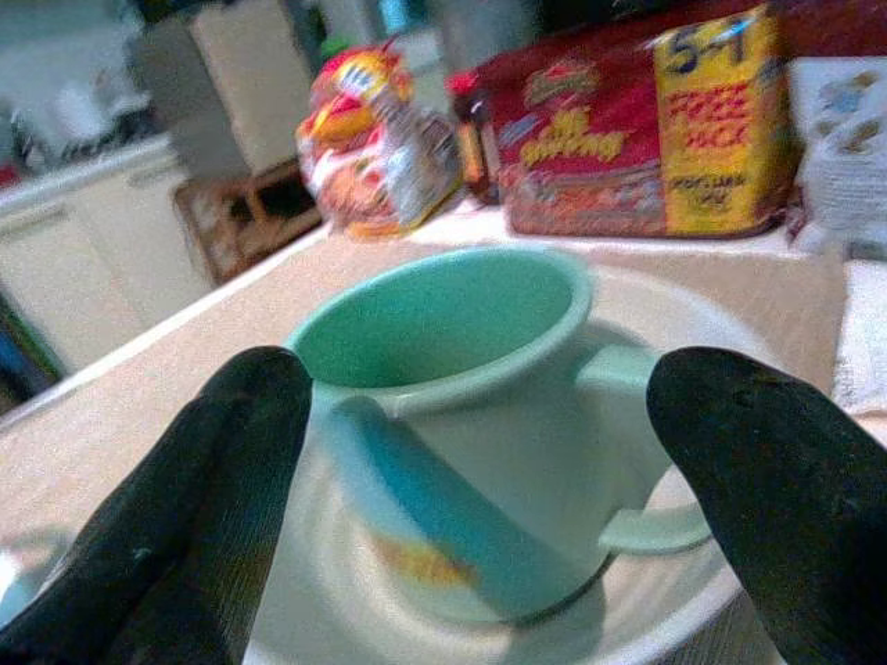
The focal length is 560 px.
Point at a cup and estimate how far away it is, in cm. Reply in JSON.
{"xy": [478, 416], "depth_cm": 11.2}
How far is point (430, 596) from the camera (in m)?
0.144
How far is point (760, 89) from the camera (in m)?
0.273
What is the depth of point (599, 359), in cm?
12.5
